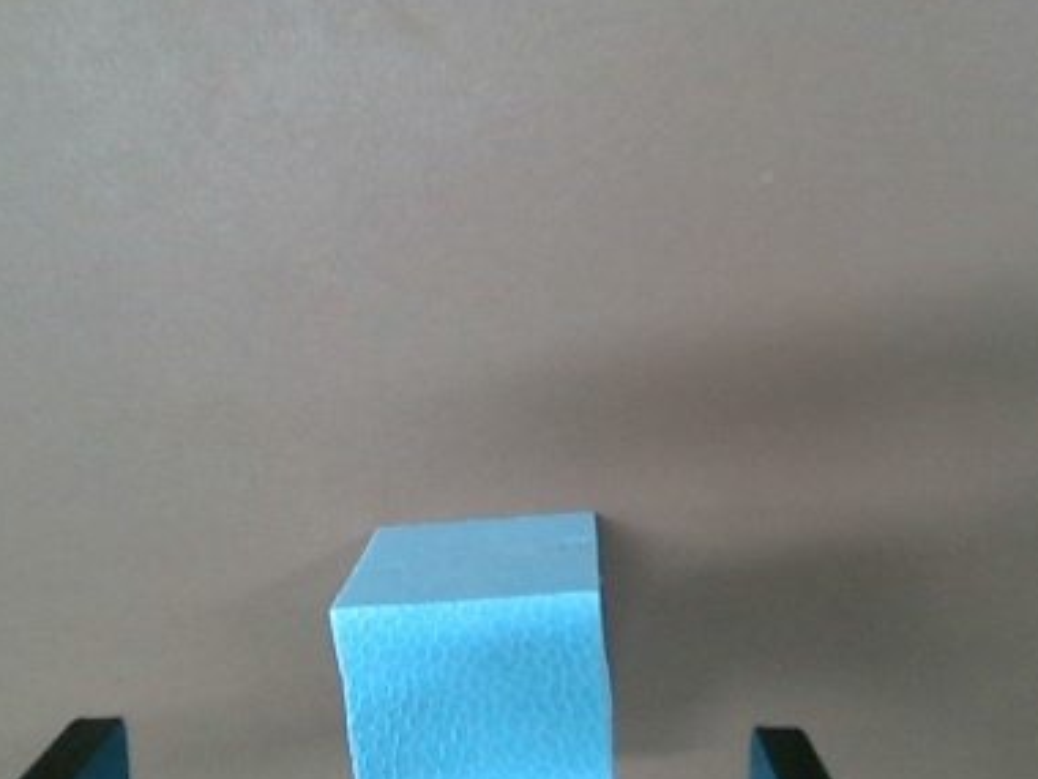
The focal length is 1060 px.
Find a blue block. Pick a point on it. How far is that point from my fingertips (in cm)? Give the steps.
Where the fingertips would meet: pixel (448, 747), depth ~ 16.4 cm
Blue block: pixel (476, 687), depth ~ 22.3 cm
Ahead = object depth - fingertip depth = 22.3 - 16.4 = 5.9 cm
Right of the fingertips ~ 0.2 cm
Down from the fingertips ~ 0.9 cm
Straight-line distance = sqrt(ahead**2 + right**2 + down**2) = sqrt(5.9**2 + 0.2**2 + 0.9**2) = 6.0 cm
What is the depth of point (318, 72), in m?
0.272
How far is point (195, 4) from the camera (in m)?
0.272
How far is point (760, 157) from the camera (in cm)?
27.0
